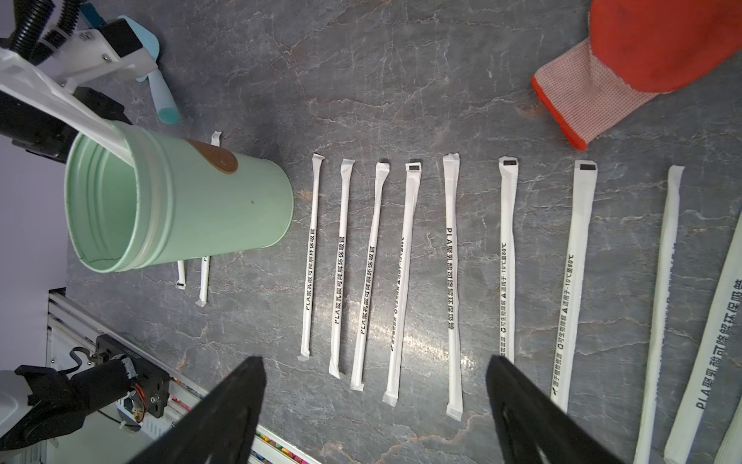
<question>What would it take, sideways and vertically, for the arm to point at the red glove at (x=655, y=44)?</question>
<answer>0.197 metres to the right, 0.113 metres up</answer>
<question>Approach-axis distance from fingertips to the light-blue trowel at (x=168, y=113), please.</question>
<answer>0.319 metres</answer>
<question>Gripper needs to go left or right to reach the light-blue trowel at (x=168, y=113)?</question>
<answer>left</answer>
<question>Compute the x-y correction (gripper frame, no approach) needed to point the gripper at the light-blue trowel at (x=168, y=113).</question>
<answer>0.284 metres to the left, 0.057 metres up</answer>
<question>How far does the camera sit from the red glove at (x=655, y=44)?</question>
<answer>0.182 metres</answer>
